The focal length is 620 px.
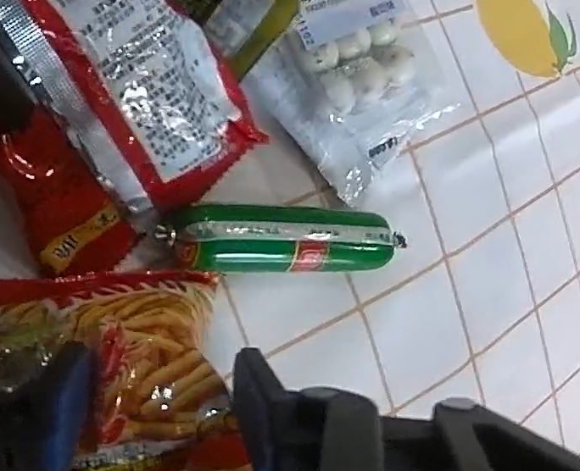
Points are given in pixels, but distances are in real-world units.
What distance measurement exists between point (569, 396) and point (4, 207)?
0.292 m

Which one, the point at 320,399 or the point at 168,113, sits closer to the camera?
the point at 320,399

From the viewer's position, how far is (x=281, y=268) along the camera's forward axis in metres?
0.222

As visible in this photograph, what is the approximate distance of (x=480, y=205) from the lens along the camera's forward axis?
285 millimetres

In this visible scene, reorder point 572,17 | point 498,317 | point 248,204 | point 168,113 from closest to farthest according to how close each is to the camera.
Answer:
point 168,113 → point 248,204 → point 498,317 → point 572,17

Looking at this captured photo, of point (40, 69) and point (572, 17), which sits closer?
point (40, 69)

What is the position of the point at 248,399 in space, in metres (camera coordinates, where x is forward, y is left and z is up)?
(0.113, 0.007, -0.030)

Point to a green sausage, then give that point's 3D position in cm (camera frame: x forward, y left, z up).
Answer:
[285,239], at (21.8, 0.2, -0.1)

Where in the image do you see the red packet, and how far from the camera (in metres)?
(124, 82), 0.163 metres

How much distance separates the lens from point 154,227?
0.659 ft

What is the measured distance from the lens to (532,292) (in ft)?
0.986

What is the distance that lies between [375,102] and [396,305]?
8.3 cm

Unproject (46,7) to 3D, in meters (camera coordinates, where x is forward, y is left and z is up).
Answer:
(0.145, 0.060, 0.058)

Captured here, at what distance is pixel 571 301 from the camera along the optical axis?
1.035ft

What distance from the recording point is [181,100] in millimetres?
178

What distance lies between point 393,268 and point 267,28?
11.4 centimetres

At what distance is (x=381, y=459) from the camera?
8.1cm

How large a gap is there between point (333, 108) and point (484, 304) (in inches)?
4.82

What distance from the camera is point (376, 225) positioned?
239mm
